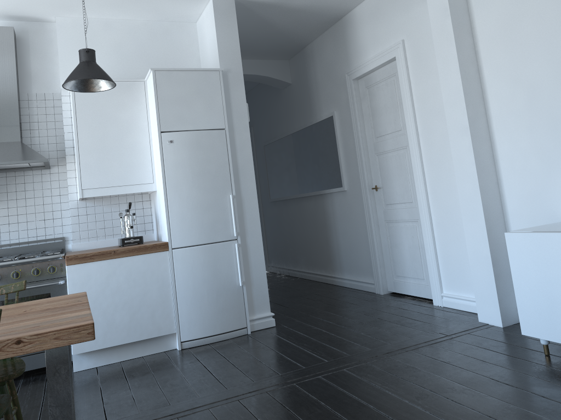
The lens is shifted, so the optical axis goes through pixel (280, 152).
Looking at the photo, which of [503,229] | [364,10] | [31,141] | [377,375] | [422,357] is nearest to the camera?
[377,375]

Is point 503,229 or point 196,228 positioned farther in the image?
point 196,228

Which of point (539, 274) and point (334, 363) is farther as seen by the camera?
point (334, 363)

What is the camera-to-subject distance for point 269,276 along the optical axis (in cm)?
744

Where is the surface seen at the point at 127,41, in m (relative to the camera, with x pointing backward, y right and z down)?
(-4.83, -1.53, -1.11)

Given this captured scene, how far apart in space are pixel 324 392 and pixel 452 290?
6.41 ft

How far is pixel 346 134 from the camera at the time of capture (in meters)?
5.60

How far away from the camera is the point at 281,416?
8.06 feet

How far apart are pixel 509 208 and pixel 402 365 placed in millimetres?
1446

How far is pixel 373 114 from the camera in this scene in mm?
5178

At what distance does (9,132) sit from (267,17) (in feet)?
9.10

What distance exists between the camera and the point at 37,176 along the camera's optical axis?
4457mm

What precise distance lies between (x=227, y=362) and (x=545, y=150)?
2.67 m

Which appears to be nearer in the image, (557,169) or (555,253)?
(555,253)

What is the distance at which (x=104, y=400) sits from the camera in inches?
118

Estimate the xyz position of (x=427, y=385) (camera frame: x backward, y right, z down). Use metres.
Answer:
(-2.61, 0.80, 1.27)

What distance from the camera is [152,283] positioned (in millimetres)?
3919

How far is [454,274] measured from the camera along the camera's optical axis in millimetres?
4153

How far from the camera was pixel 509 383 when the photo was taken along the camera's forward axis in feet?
8.28

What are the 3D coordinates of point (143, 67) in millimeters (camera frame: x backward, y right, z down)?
(-4852, -1380, -857)

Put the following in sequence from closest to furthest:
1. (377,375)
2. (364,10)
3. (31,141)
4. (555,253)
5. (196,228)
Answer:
(555,253), (377,375), (196,228), (31,141), (364,10)

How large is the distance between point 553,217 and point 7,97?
4484 millimetres

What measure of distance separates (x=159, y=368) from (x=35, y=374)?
1.05 m
